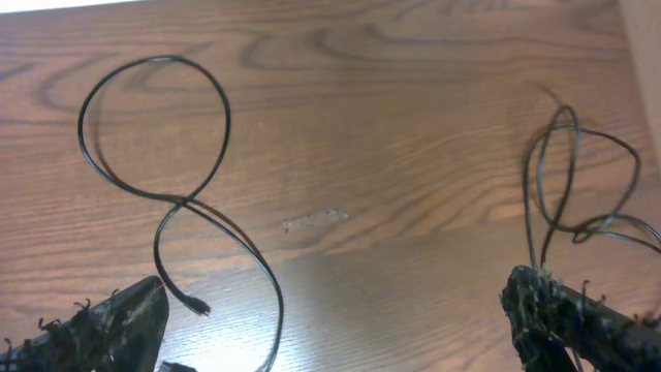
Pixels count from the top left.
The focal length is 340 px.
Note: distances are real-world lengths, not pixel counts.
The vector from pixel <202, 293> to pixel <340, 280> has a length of 16 centimeters.
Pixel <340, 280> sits 41 centimeters from the camera.
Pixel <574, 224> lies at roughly 46 centimeters from the camera.
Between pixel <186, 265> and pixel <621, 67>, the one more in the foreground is pixel <186, 265>.
